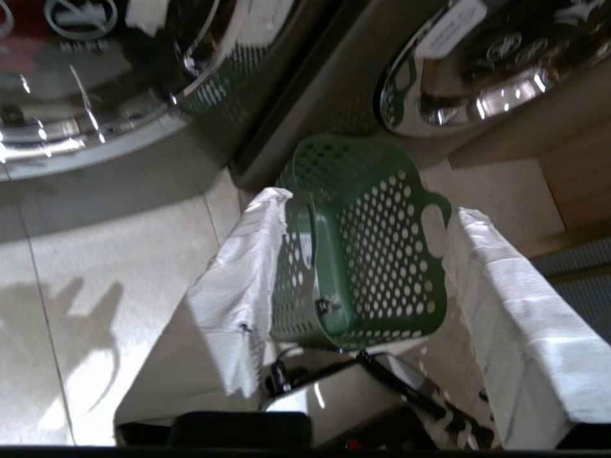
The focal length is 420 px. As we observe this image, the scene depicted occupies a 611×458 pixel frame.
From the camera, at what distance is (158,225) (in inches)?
34.21

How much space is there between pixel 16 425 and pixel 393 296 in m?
0.69

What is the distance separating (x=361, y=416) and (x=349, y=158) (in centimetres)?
46.3

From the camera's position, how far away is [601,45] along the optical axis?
0.72m

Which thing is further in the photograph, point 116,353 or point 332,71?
point 116,353

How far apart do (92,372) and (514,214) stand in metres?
1.26

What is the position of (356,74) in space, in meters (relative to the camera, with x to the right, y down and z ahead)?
(0.070, -0.209, 0.561)

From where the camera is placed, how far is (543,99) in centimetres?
92.6

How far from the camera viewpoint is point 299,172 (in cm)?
80.3

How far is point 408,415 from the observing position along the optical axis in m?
0.70

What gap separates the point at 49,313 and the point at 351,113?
0.62m

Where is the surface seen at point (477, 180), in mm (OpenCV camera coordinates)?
(567, -158, 1341)

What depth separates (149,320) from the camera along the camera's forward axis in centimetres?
81.2

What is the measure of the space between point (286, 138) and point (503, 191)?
3.130 feet

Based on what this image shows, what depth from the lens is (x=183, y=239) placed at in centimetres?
89.1

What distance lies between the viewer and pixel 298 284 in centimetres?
68.3

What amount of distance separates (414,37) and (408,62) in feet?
0.16

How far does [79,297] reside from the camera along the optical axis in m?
0.78

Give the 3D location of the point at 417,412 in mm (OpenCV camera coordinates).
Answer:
(196, 321, 712)

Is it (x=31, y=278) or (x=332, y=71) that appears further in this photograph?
(x=31, y=278)

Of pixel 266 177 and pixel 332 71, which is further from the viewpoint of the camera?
pixel 266 177
